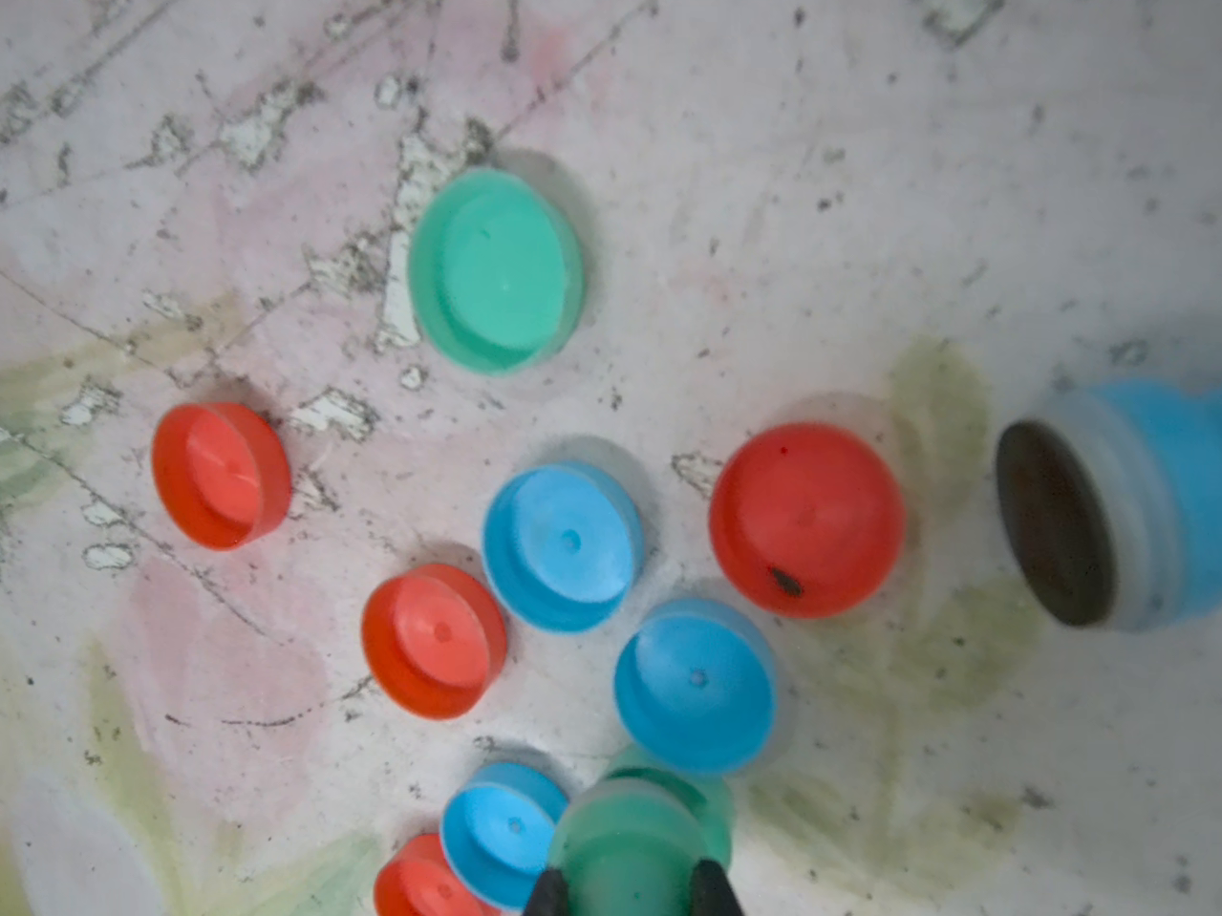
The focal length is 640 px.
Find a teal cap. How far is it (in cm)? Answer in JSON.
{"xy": [498, 260], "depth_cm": 9.9}
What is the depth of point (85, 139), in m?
0.120
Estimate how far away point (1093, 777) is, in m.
0.094
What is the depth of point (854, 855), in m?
0.109
